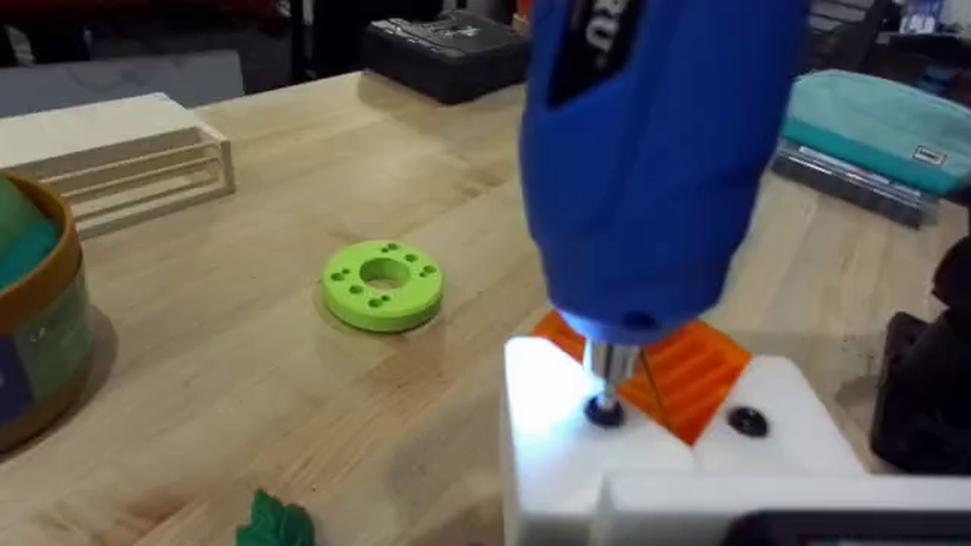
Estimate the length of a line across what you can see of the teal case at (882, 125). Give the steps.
Actual span ≈ 11.1 cm
Endpoints: (867, 167), (898, 83)
Apparent span = √((898 - 867)² + (167 - 83)²) = 90 px
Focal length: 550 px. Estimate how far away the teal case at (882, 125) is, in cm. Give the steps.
Distance from the camera = focal length × actual span / apparent span = 550 × 11.1 / 90 = 67.8 cm
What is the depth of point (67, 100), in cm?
125.4
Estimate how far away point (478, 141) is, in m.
0.662
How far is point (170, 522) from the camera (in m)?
0.267
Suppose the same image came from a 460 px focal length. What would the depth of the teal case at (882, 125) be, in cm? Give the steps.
Distance from the camera = focal length × actual span / apparent span = 460 × 11.1 / 90 = 56.7 cm
